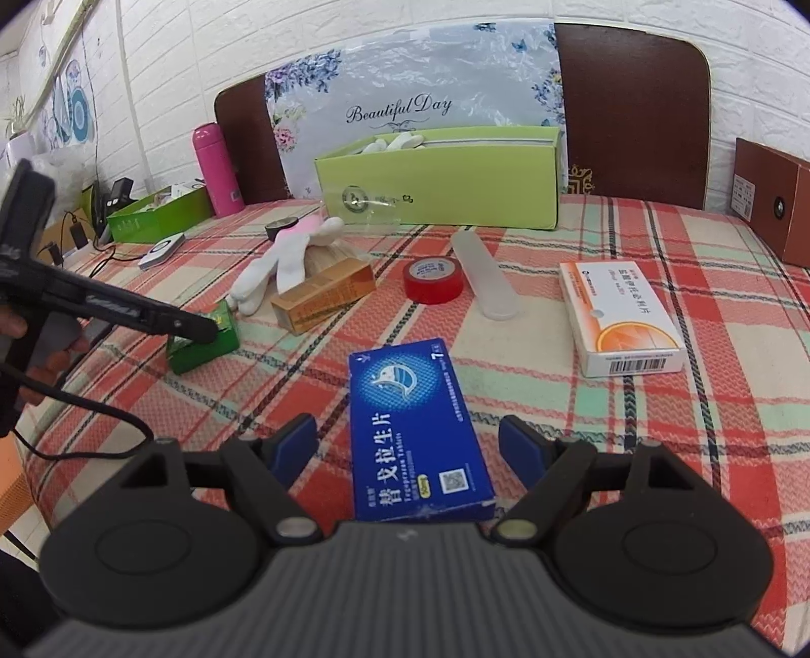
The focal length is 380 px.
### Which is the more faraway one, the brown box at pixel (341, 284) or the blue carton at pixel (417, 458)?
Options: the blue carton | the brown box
the brown box

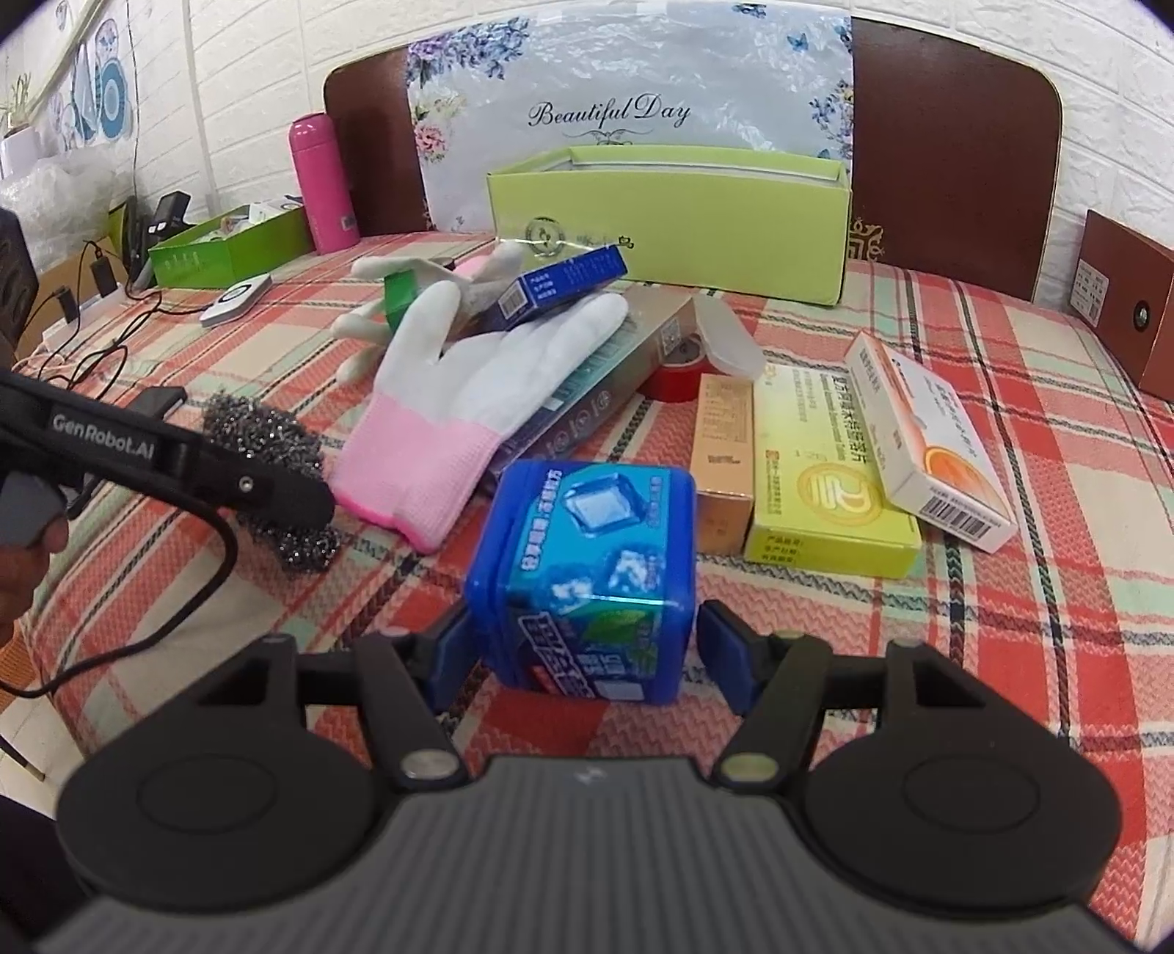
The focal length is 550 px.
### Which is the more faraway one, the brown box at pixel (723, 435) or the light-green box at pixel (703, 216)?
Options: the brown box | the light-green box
the light-green box

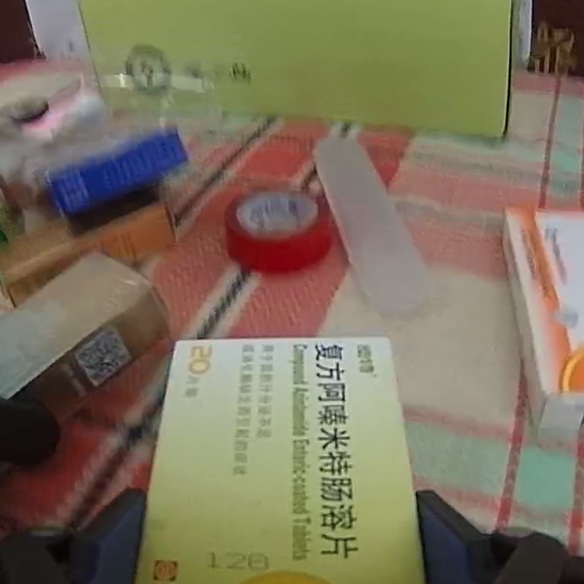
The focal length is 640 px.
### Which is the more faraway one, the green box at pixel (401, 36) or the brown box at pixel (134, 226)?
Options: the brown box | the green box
the green box

